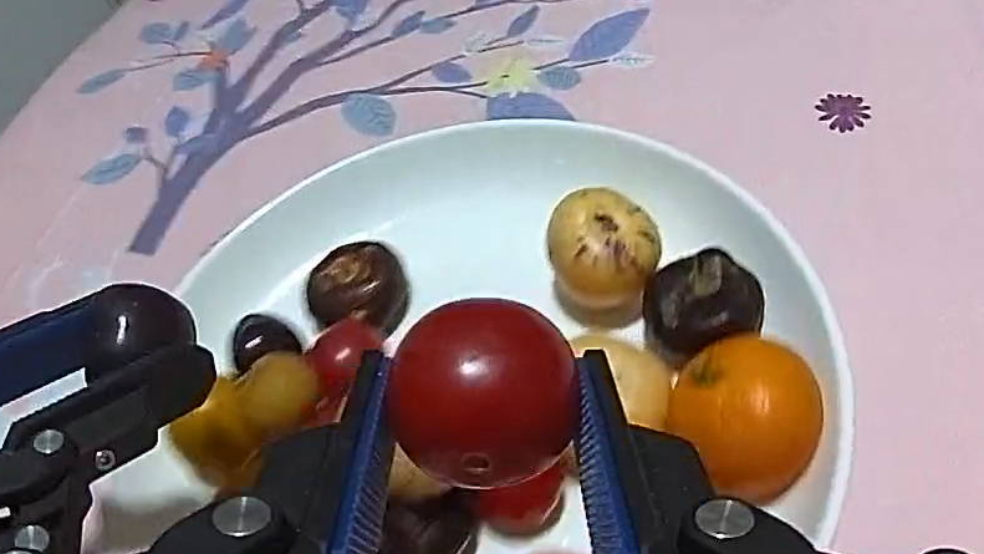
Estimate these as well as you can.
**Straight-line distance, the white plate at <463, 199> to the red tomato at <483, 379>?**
0.22 metres

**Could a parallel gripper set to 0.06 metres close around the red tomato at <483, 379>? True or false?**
True

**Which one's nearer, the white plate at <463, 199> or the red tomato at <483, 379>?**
The red tomato

